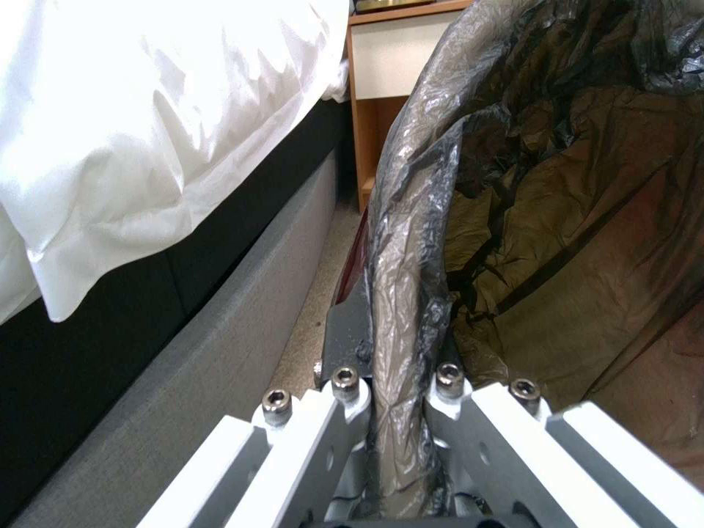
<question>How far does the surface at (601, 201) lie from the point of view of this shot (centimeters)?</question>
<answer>about 19.5 centimeters</answer>
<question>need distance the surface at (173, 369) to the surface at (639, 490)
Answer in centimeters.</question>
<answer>about 46.3 centimeters</answer>
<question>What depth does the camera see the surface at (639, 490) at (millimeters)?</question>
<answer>about 64 millimeters</answer>
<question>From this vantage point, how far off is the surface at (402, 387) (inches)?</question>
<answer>about 3.9 inches</answer>
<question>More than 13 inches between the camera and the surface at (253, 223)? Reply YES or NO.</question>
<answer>YES</answer>
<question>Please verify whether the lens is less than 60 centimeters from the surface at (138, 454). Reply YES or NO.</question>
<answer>YES</answer>
